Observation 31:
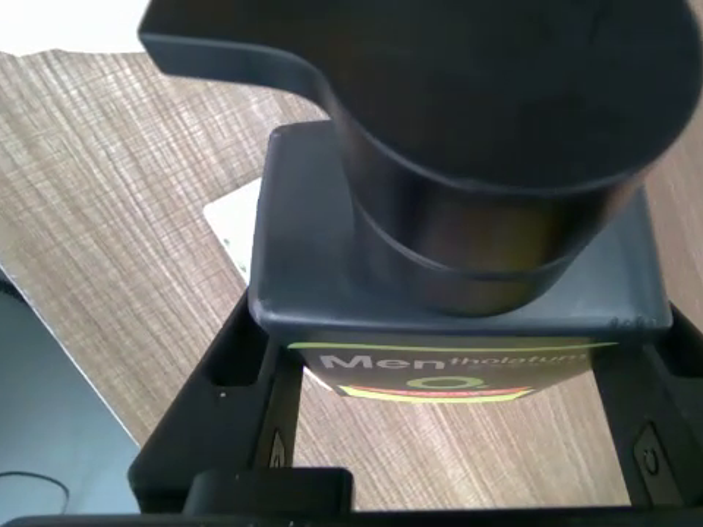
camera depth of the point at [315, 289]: 8 cm
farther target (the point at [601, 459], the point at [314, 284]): The point at [601, 459]
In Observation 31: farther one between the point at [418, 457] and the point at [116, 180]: The point at [418, 457]
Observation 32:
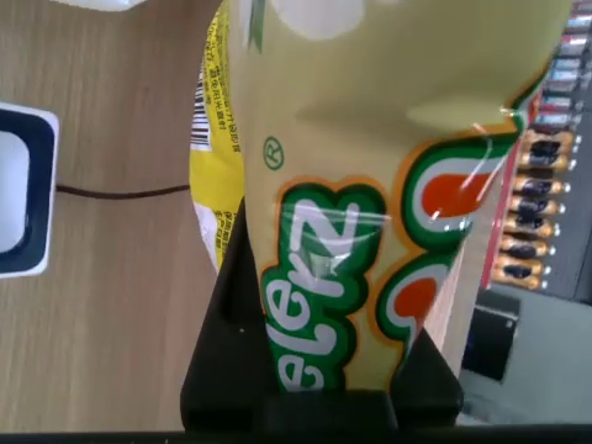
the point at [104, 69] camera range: 28 cm
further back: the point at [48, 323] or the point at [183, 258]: The point at [183, 258]
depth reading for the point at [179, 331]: 42 cm
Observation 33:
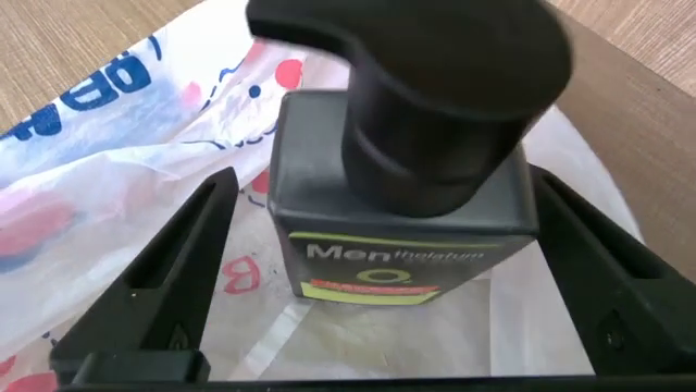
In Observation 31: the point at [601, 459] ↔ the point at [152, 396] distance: 30 cm
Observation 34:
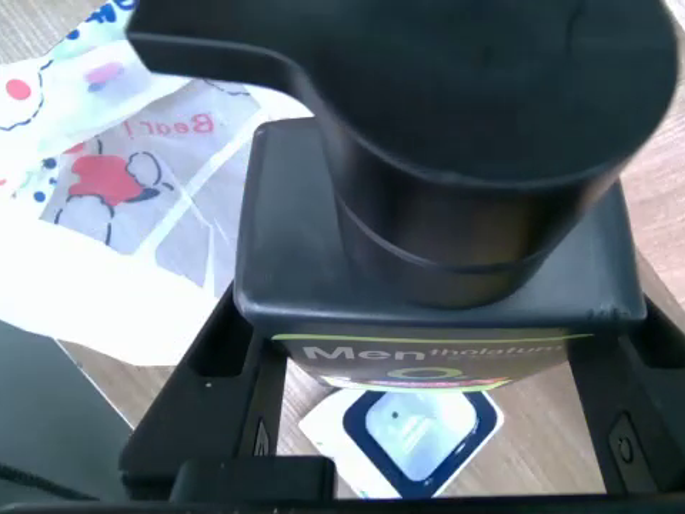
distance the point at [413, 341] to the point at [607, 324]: 3 cm
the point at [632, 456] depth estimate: 8 cm
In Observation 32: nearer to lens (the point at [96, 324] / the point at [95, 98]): The point at [95, 98]
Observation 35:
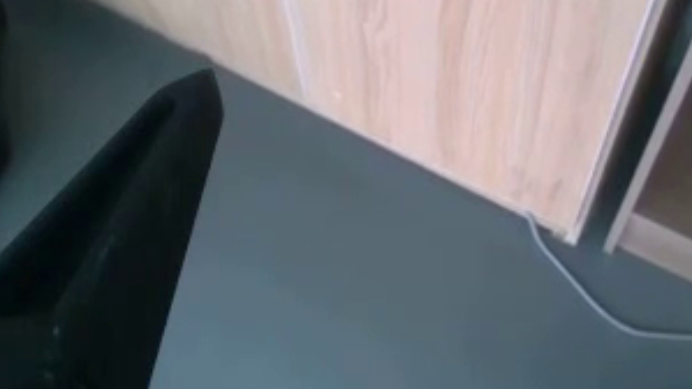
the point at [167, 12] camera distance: 111 cm
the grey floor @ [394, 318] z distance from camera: 105 cm
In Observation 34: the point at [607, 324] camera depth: 8 cm
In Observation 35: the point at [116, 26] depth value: 131 cm
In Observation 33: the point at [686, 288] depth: 7 cm
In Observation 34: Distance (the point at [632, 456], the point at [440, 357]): 4 cm
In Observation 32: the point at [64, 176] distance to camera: 27 cm
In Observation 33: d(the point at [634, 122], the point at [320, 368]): 23 cm
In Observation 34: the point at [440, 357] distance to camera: 10 cm
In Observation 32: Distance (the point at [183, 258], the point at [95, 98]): 18 cm
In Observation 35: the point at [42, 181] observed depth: 117 cm
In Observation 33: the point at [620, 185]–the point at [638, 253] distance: 14 cm
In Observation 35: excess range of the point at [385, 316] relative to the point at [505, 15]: 32 cm
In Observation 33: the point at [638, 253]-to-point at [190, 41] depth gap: 6 cm
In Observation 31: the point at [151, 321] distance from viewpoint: 23 cm
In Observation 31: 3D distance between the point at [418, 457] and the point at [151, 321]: 17 cm
